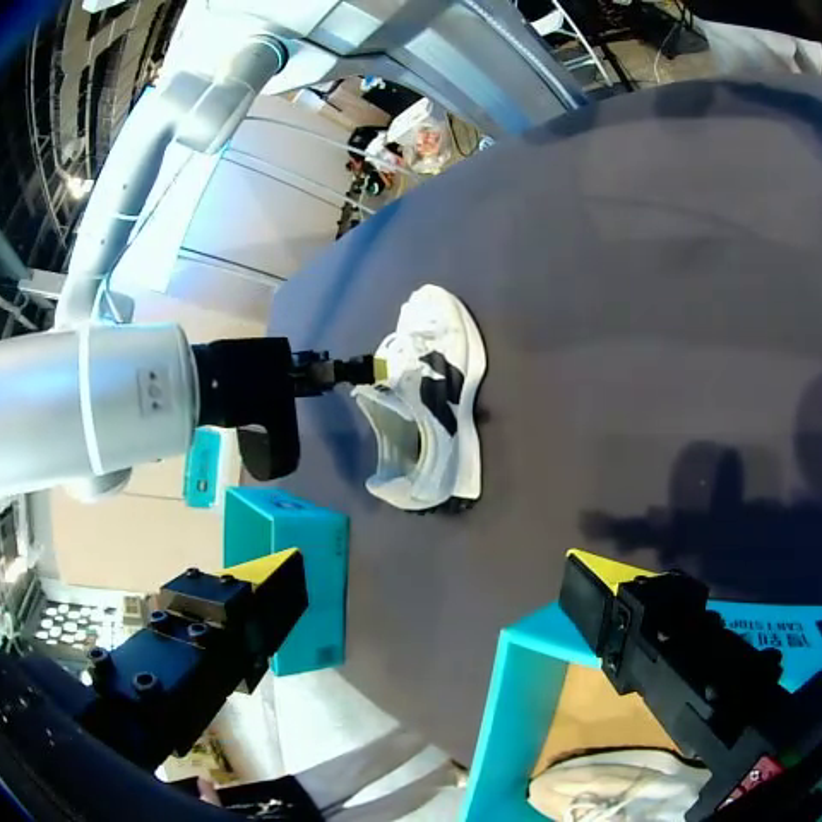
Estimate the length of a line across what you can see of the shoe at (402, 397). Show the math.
Real size ≈ 13.9 cm
Edges: (353, 395), (473, 400)
Apparent size = √((473 - 353)² + (400 - 395)²) = 120 px
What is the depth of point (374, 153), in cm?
211.5
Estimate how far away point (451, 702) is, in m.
0.381
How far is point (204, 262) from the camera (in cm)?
176.2
